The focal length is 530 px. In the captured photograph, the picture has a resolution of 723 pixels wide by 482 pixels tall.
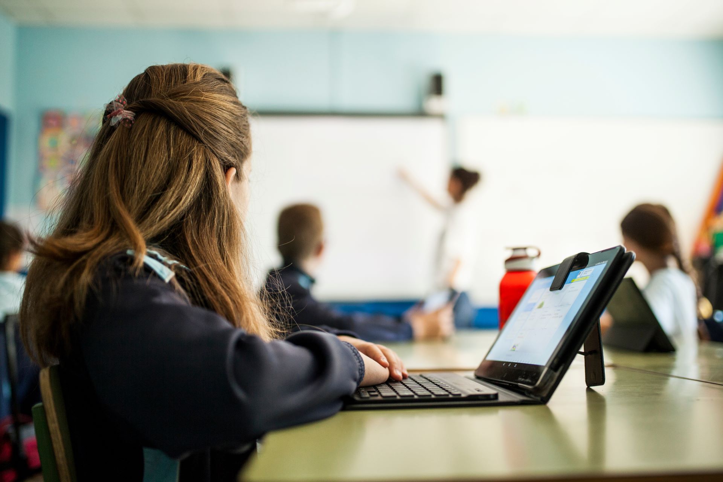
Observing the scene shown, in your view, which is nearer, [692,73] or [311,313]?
[311,313]

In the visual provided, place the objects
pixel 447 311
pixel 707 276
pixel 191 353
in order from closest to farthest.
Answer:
pixel 191 353, pixel 447 311, pixel 707 276

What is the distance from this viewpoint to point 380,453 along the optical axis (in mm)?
440

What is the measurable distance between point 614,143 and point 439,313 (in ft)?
7.70

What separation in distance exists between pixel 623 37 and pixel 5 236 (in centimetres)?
390

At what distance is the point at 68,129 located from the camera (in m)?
3.38

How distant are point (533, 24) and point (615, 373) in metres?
3.12

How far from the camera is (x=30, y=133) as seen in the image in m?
3.37

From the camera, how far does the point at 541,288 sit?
2.88 feet

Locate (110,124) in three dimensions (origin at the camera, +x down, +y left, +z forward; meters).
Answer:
(-0.16, 0.36, 0.75)

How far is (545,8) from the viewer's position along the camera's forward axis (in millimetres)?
3311

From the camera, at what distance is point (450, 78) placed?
354cm

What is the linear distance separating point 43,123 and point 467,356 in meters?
3.24

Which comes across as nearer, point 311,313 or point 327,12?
point 311,313

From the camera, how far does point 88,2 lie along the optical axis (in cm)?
318

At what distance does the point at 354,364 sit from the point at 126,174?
1.27ft

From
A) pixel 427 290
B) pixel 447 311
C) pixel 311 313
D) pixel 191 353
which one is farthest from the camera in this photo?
pixel 427 290

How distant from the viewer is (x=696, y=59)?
3707 millimetres

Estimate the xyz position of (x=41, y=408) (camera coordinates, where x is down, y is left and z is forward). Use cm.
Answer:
(19, 37, 61)

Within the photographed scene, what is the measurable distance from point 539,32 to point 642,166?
1145 millimetres

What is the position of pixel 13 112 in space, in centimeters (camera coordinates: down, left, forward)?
(-82, 222, 338)

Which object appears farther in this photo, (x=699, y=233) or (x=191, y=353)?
(x=699, y=233)

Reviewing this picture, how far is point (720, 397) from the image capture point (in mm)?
701
